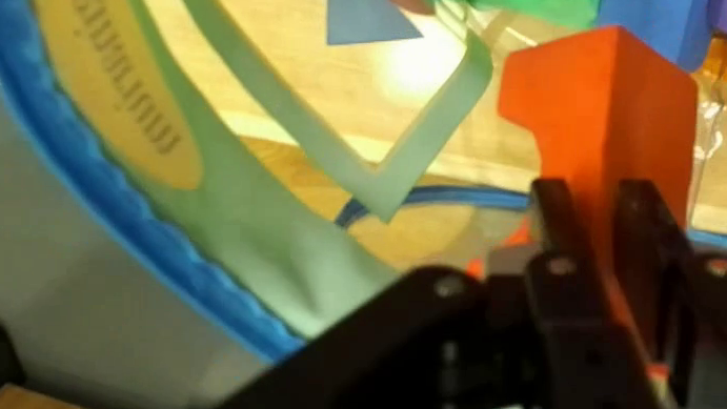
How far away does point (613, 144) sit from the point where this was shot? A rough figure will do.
17cm.
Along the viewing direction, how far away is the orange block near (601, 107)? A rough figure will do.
17cm.
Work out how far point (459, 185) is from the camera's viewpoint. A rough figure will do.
50cm.
